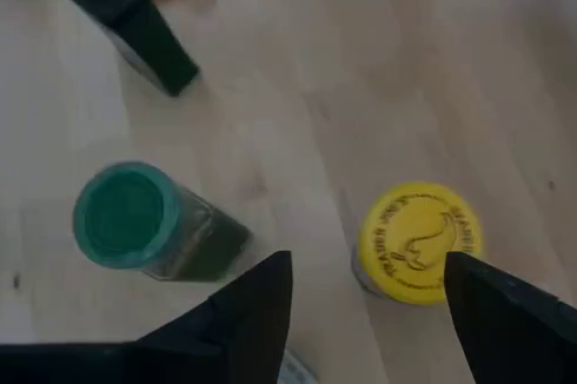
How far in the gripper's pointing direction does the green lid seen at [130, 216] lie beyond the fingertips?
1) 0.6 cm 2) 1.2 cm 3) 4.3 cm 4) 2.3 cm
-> 3)
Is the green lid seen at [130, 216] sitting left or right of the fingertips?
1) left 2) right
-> 1)
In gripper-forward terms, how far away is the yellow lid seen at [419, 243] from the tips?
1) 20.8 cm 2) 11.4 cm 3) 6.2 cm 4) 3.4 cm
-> 4)
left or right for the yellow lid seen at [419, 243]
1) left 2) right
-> 2)
